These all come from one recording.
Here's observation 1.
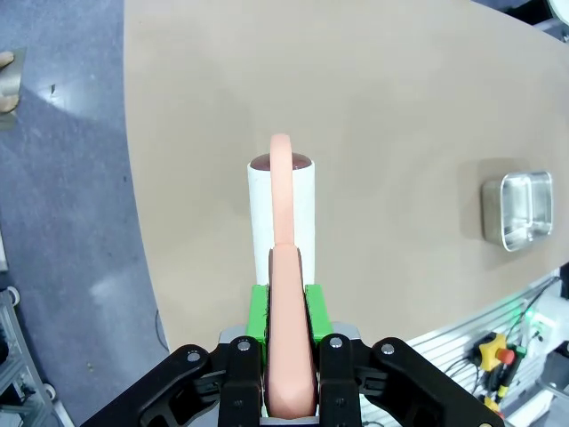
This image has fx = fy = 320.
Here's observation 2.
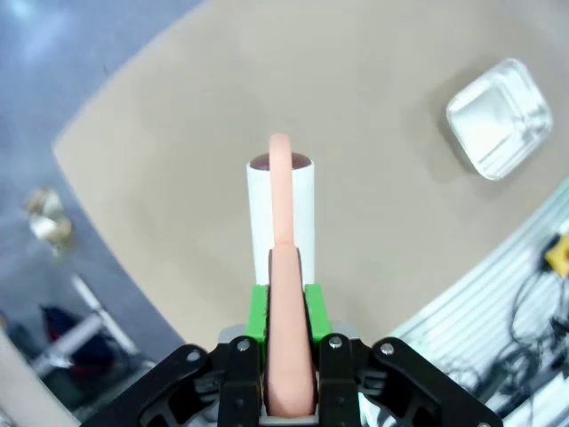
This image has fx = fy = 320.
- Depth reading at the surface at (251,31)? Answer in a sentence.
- The surface at (251,31) has a depth from the camera of 42.4 cm.
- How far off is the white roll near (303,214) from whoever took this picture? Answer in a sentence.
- From the viewpoint of this photo, the white roll near (303,214) is 19.6 cm away.
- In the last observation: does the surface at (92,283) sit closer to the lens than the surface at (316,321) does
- no
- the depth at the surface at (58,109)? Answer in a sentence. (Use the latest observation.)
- The camera depth at the surface at (58,109) is 131.8 cm.
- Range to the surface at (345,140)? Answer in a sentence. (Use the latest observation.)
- Relative to the camera, the surface at (345,140) sits at a depth of 43.9 cm.
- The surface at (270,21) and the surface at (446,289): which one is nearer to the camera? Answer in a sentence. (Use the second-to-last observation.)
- In the depth comparison of the surface at (270,21) and the surface at (446,289), the closer one is the surface at (270,21).
